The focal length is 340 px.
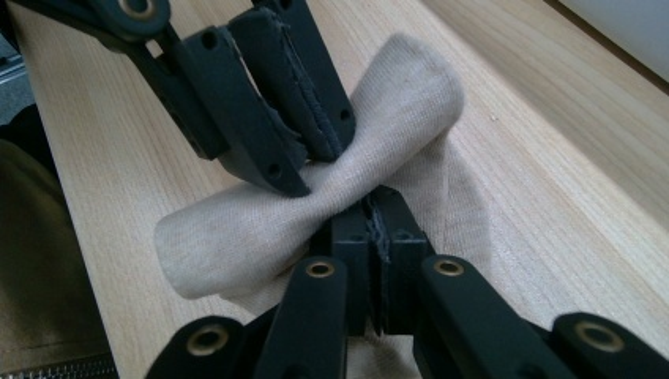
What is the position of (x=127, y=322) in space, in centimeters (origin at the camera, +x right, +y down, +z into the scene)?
(-7.0, 4.5, 11.5)

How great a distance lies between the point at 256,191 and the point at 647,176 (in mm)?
136

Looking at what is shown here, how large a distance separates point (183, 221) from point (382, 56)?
6.0 centimetres

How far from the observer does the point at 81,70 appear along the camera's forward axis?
0.526ft

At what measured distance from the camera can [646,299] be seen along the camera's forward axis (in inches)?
4.19

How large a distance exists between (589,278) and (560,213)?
0.022m

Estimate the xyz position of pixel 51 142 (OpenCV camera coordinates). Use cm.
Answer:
(-12.1, -2.0, 14.6)

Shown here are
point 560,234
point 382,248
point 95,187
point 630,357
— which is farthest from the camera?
point 95,187

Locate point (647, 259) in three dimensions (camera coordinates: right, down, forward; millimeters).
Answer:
(102, 23, 111)

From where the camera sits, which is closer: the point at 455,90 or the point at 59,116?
the point at 455,90

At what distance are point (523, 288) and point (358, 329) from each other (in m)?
0.073

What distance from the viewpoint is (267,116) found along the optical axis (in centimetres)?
6.9

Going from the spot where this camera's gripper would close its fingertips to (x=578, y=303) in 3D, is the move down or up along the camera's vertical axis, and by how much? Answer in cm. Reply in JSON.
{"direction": "down", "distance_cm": 3.0}

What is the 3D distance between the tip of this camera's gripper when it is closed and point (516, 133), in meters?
0.070

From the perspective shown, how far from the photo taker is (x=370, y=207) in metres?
0.080

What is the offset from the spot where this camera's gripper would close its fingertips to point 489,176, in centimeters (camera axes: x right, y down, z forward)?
(4.8, -1.1, 1.3)

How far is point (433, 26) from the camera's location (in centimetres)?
15.5

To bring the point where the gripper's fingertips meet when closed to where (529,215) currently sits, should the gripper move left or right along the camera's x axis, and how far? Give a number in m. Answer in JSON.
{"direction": "right", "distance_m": 0.059}

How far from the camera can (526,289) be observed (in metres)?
0.110

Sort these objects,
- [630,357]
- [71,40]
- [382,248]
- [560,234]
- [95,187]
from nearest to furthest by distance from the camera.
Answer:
[630,357] → [382,248] → [560,234] → [95,187] → [71,40]

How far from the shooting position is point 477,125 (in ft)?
0.440

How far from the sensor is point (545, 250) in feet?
0.375

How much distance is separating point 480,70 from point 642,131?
0.063 metres

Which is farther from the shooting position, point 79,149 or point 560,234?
point 79,149

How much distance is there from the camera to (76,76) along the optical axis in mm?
159

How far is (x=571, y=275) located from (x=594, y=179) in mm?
37

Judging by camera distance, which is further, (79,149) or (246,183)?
(79,149)
